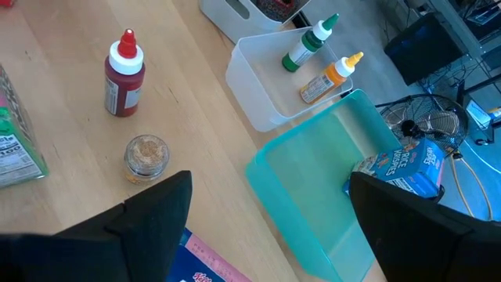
**Question:** Approaching the small jar located at x=146, y=157 to sweep it apart from the orange-capped bottle located at x=329, y=82: come at it from the right or left, in camera terms?
[a] right
[b] left
**Answer:** [a] right

**Question:** Suppose a light puff of air blows the small jar located at x=146, y=157 slightly toward the camera's left. Do the small jar located at x=146, y=157 and the orange-capped bottle located at x=329, y=82 end up further apart or closer together?
[a] closer together
[b] further apart
**Answer:** [b] further apart

**Question:** Suppose the orange-capped bottle located at x=329, y=82 and the small jar located at x=146, y=157 were aligned directly in front of the lens, one behind the other. Which would hide the other, the small jar located at x=146, y=157 or the orange-capped bottle located at x=329, y=82?
[a] the orange-capped bottle
[b] the small jar
**Answer:** [b] the small jar

**Question:** A laser rangefinder at the camera fires one pulse that strikes both the green-capped bottle located at x=309, y=43 and the red bottle located at x=124, y=74. Does the reflection off the green-capped bottle located at x=309, y=43 come back later?
[a] yes
[b] no
**Answer:** [a] yes

**Question:** Would a leftward swipe starting at the red bottle located at x=124, y=74, as seen by the camera, head toward the green-capped bottle located at x=309, y=43?
[a] no
[b] yes
**Answer:** [a] no

**Question:** From the camera's view, if the gripper moved a little rightward, would the space between it and the red bottle located at x=124, y=74 get larger or smaller?
[a] smaller
[b] larger
**Answer:** [b] larger

